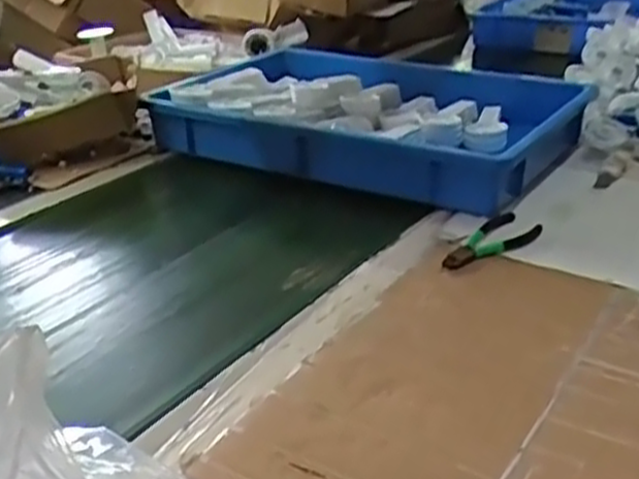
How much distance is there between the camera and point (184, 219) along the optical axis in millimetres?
1084

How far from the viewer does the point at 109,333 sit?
0.75 meters

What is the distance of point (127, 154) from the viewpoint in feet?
3.71

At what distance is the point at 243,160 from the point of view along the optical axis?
1.06 m

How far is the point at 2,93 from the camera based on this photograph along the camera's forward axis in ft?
3.73

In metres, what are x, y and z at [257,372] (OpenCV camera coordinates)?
(-0.051, 0.109, 0.658)

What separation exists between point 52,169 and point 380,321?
559 millimetres

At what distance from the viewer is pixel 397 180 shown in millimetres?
925

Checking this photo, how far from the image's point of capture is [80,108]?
106.3cm

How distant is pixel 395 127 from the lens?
1.08 meters

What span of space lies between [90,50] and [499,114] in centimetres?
75.2

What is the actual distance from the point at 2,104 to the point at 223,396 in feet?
2.27

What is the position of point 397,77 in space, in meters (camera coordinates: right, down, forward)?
(0.121, -0.248, 1.229)

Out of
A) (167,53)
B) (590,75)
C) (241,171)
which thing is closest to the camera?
(241,171)

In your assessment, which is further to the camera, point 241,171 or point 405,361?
point 241,171

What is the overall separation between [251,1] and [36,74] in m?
0.46

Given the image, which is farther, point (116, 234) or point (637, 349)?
point (116, 234)

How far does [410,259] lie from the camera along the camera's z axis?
0.83 m

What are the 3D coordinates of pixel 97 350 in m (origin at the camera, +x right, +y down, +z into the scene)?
(-0.195, 0.098, 0.712)

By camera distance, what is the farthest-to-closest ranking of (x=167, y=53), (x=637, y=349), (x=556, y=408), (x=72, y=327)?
1. (x=167, y=53)
2. (x=72, y=327)
3. (x=637, y=349)
4. (x=556, y=408)

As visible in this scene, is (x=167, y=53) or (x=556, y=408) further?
(x=167, y=53)

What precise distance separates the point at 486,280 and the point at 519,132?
407mm

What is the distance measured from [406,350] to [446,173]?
0.26 m
